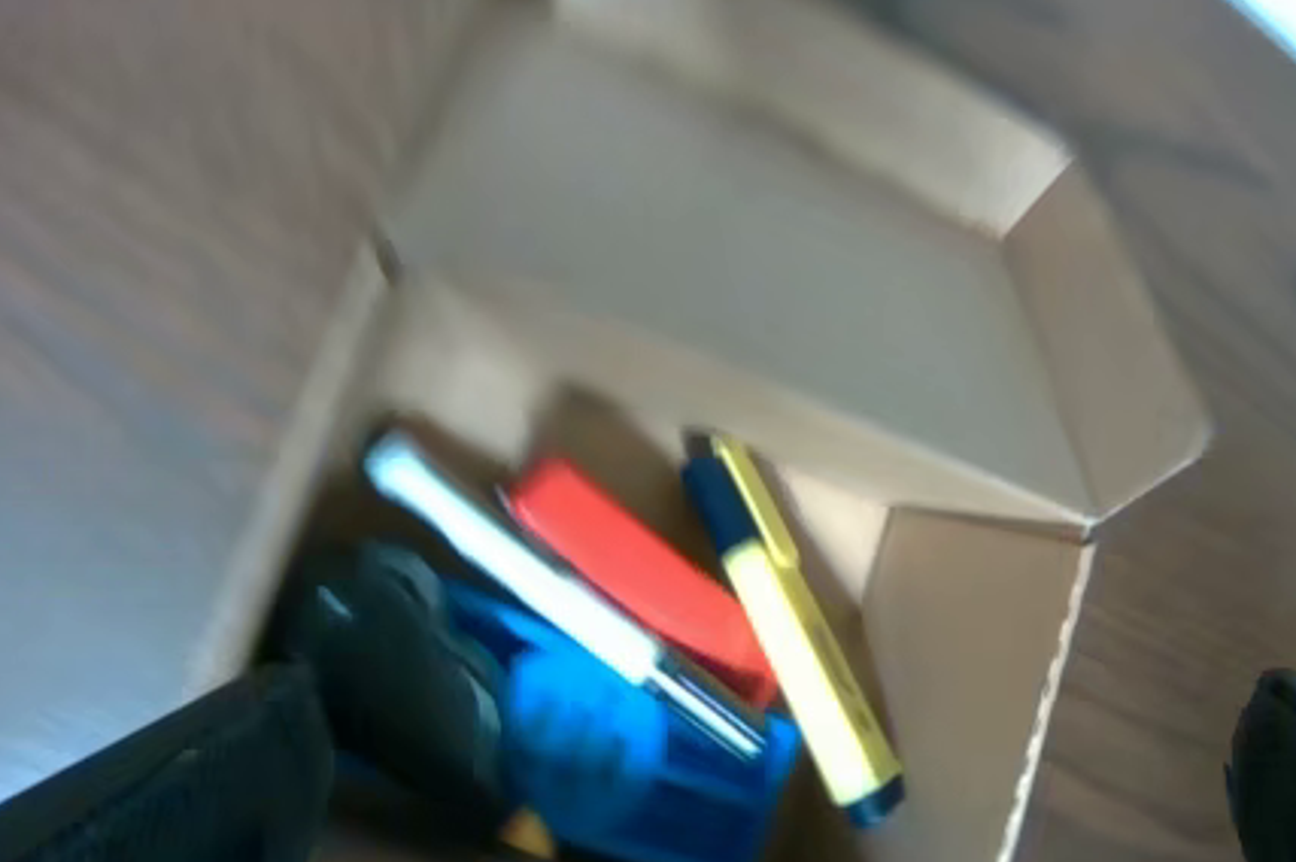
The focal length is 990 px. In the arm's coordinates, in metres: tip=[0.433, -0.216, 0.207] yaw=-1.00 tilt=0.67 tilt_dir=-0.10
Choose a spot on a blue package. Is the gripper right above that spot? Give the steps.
Blue package: pixel (638, 793)
Going straight down, the gripper lands at: (453, 529)
Gap right in the picture ≈ 0.052 m
Gap up in the picture ≈ -0.078 m
Picture right, in the arm's axes = (cos(yaw), sin(yaw)) = (cos(-1.00), sin(-1.00)) = (0.540, -0.841)
Picture up, in the arm's axes = (-sin(yaw), cos(yaw)) = (0.841, 0.540)
Move = gap right · picture right + gap up · picture up = 0.052 · (0.540, -0.841) + (-0.078) · (0.841, 0.540) = (-0.038, -0.086) m
Target = tip + move = (0.433, -0.216) + (-0.038, -0.086) = (0.395, -0.302) m
Distance to move = √((-0.038)² + (-0.086)²) = 0.094 m
Lined up (within 0.02 m)? 0.094 ≥ 0.02, so no
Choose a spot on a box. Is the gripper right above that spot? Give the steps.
Box: pixel (736, 232)
Going straight down, the gripper lands at: (453, 529)
Gap right in the picture ≈ 0.067 m
Gap up in the picture ≈ 0.082 m
Picture right, in the arm's axes = (cos(yaw), sin(yaw)) = (cos(-1.00), sin(-1.00)) = (0.540, -0.841)
Picture up, in the arm's axes = (-sin(yaw), cos(yaw)) = (0.841, 0.540)
Move = gap right · picture right + gap up · picture up = 0.067 · (0.540, -0.841) + 0.082 · (0.841, 0.540) = (0.105, -0.012) m
Target = tip + move = (0.433, -0.216) + (0.105, -0.012) = (0.538, -0.228) m
Distance to move = √(0.105² + (-0.012)²) = 0.106 m
Lined up (within 0.02 m)? 0.106 ≥ 0.02, so no
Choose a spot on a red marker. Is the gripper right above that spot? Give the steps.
Red marker: pixel (566, 511)
Going straight down, the gripper lands at: (453, 529)
Gap right in the picture ≈ 0.026 m
Gap up in the picture ≈ 0.006 m
Picture right, in the arm's axes = (cos(yaw), sin(yaw)) = (cos(-1.00), sin(-1.00)) = (0.540, -0.841)
Picture up, in the arm's axes = (-sin(yaw), cos(yaw)) = (0.841, 0.540)
Move = gap right · picture right + gap up · picture up = 0.026 · (0.540, -0.841) + 0.006 · (0.841, 0.540) = (0.019, -0.019) m
Target = tip + move = (0.433, -0.216) + (0.019, -0.019) = (0.452, -0.235) m
Distance to move = √(0.019² + (-0.019)²) = 0.027 m
Lined up (within 0.02 m)? 0.027 ≥ 0.02, so no
